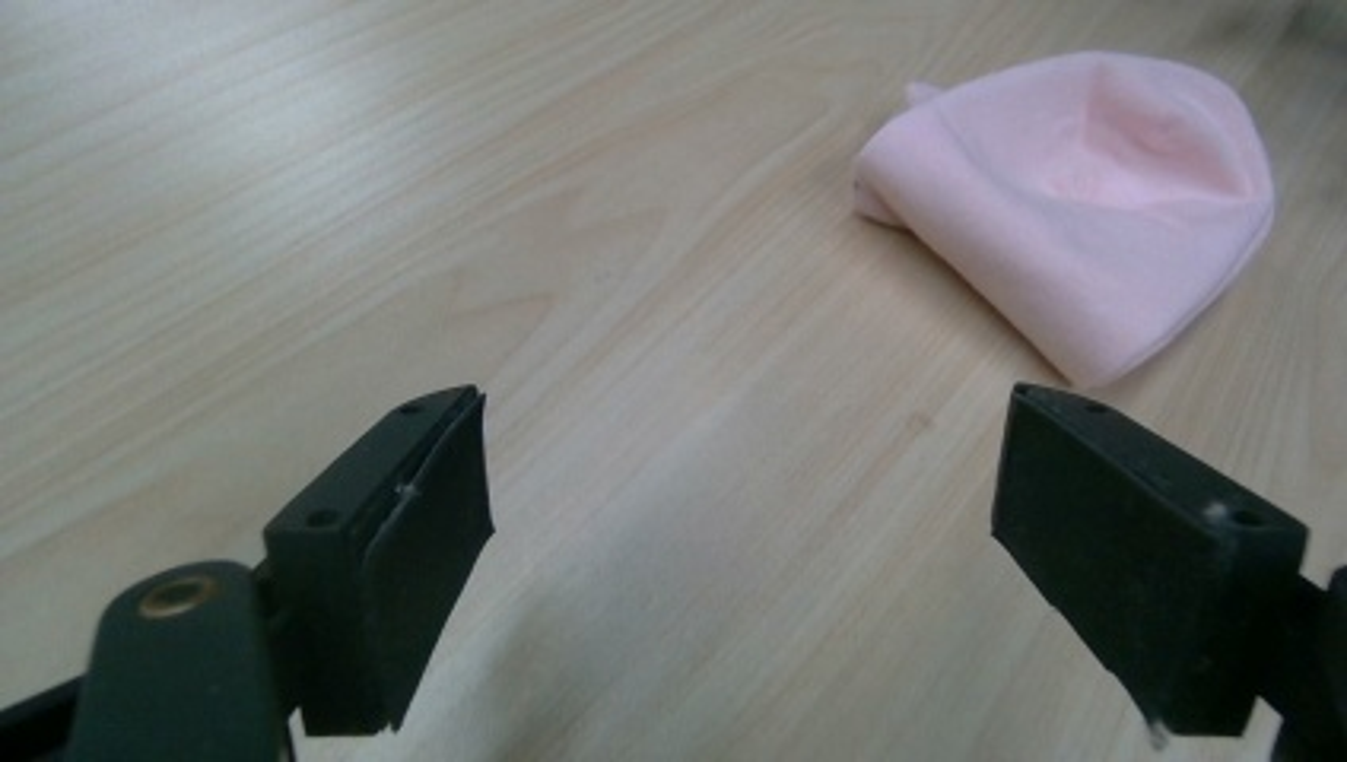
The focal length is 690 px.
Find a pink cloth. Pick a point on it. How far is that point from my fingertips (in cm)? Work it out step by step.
Where the fingertips would meet: pixel (732, 427), depth ≈ 11.4 cm
Pink cloth: pixel (1072, 173), depth ≈ 19.0 cm
Forward = object depth − fingertip depth = 19.0 − 11.4 = 7.6 cm
Right of the fingertips ≈ 10.1 cm
Down from the fingertips ≈ -6.5 cm
Total distance = √(forward² + right² + down²) = √(7.6² + 10.1² + (-6.5)²) = 14.2 cm
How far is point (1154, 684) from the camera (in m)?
0.069
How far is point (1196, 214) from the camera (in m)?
0.178
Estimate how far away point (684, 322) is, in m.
0.174
